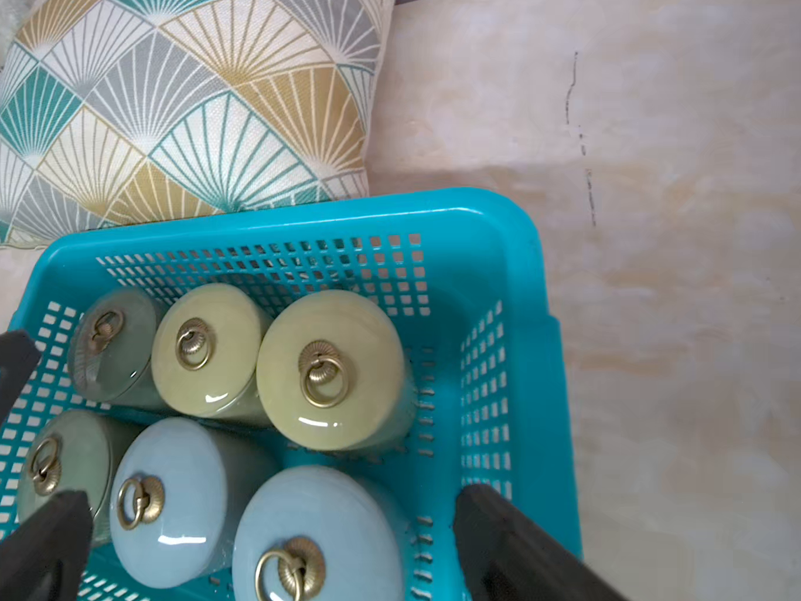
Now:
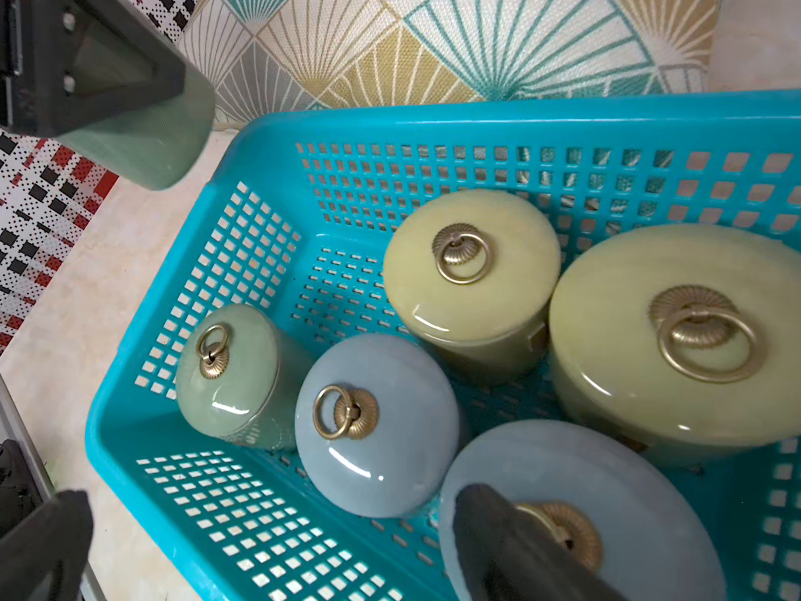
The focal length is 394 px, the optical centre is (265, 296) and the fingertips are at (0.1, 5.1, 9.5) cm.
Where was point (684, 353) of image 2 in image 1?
[318, 389]
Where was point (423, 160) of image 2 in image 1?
[185, 260]
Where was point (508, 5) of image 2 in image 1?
[212, 147]
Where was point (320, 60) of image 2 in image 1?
[95, 188]
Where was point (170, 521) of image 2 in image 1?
out of view
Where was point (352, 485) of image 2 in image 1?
[162, 561]
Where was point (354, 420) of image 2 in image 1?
[146, 507]
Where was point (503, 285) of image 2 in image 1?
[221, 364]
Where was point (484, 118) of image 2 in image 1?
[216, 229]
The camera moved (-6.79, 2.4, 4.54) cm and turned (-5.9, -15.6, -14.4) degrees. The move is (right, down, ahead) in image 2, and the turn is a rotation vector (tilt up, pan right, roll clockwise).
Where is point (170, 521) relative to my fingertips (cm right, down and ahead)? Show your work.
Match in image 1: out of view, so can't triangulate
Depth by eye ≈ 20.5 cm
Right of the camera ≈ -5.0 cm
Down from the camera ≈ 10.9 cm
Offset = (right, down, depth) − fingertips = (-5.0, 10.9, 20.5) − (0.1, 5.1, 9.5) = (-5.1, 5.8, 11.0) cm
Between the fingers? no
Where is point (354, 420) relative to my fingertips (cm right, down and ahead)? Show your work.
Match in image 1: (146, 507)
Lens distortion: small
Corrected for the turn = (146, 507) rotated by (5.9, 15.6, 14.4) degrees = (220, 428)
Shift in x = 220 − 354 = -134 px
Pixels from centre = 220 − 265 = -45 px
Depth = (focal length × move right − pixels from centre × move ahead) / shift = (394 × (-6.79) − (-45) × 4.54) / (-134) = (-2675.26 − (-204.3)) / (-134) = -2470.96 / (-134) = 18.4 cm
Right of the camera ≈ 4.2 cm
Down from the camera ≈ 5.4 cm
Offset = (right, down, depth) − fingertips = (4.2, 5.4, 18.4) − (0.1, 5.1, 9.5) = (4.1, 0.3, 8.9) cm
Between the fingers? no
